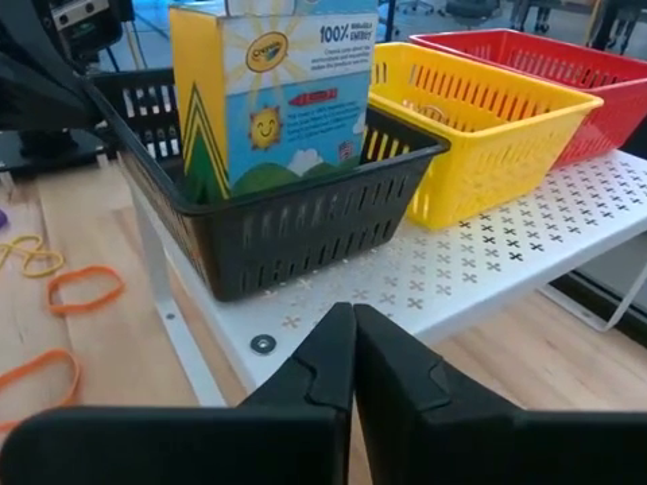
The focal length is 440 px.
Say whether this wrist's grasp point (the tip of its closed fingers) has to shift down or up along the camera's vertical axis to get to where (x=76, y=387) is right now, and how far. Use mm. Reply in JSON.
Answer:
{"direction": "down", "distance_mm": 78}

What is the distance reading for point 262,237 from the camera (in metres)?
0.147

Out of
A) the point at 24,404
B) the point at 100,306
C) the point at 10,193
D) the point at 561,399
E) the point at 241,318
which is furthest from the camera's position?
the point at 10,193

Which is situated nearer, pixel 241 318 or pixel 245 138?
pixel 245 138

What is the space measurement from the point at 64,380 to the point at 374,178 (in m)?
0.265

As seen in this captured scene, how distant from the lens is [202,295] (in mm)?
172

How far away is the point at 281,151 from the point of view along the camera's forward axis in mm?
152

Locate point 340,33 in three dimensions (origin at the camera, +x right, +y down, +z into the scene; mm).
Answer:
(6, -71, 149)

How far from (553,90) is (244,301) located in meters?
0.204

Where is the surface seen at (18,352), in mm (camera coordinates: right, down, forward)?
(-221, 80, 309)

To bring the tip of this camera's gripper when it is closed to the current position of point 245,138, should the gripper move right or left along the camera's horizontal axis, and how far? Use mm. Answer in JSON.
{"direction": "left", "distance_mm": 33}

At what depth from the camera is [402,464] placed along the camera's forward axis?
0.066m

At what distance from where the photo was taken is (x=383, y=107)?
0.661 feet

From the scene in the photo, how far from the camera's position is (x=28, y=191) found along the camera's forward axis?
49.2cm

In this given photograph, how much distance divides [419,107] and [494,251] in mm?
152

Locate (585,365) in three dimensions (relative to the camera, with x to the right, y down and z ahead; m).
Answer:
(0.199, 0.094, 0.331)

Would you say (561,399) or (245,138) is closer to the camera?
(245,138)

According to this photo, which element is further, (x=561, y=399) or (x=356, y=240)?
(x=561, y=399)

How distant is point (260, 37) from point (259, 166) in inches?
1.56

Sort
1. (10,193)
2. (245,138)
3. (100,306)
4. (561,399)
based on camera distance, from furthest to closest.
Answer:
(10,193), (100,306), (561,399), (245,138)

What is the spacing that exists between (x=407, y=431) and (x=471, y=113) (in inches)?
10.44

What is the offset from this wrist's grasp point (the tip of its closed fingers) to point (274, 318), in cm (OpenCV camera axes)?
(-2.7, 0.9, 5.5)

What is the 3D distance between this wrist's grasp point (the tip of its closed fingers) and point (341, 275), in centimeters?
7.8

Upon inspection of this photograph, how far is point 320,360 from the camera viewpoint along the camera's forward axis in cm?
7.3

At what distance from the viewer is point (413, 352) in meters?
0.077

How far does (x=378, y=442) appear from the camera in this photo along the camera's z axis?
78 millimetres

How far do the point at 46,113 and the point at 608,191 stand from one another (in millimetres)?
319
